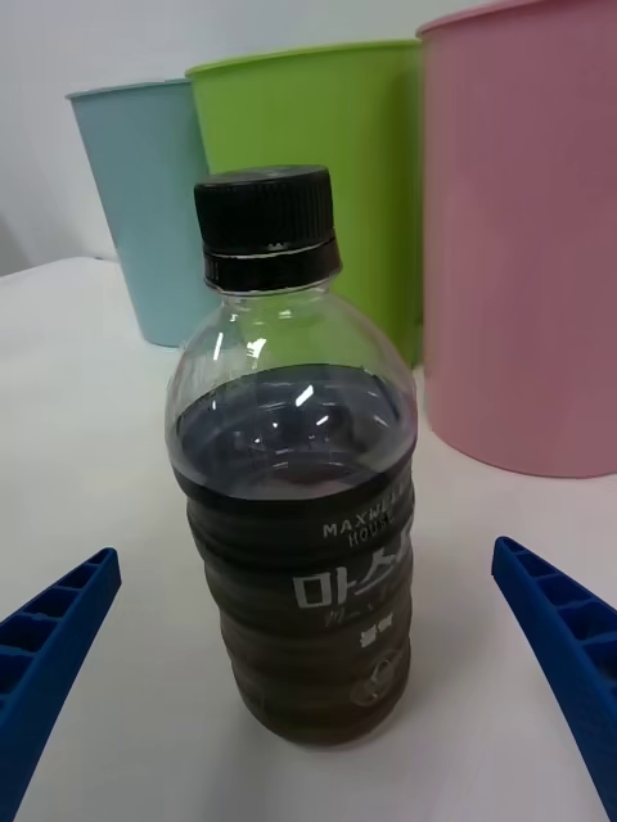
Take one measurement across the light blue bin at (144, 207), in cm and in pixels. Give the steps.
Real size ≈ 21.6 cm
Opposite edges: (128, 87), (182, 342)
Apparent size = √((182 - 128)² + (342 - 87)²) = 261 px
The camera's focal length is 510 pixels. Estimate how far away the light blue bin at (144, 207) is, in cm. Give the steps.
Distance = focal length × real size / apparent size = 510 × 21.6 / 261 = 42.2 cm
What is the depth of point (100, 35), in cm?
59.6
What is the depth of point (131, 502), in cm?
30.8
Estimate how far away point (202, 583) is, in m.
0.249
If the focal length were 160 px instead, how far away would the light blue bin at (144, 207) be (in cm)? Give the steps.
Distance = focal length × real size / apparent size = 160 × 21.6 / 261 = 13.2 cm
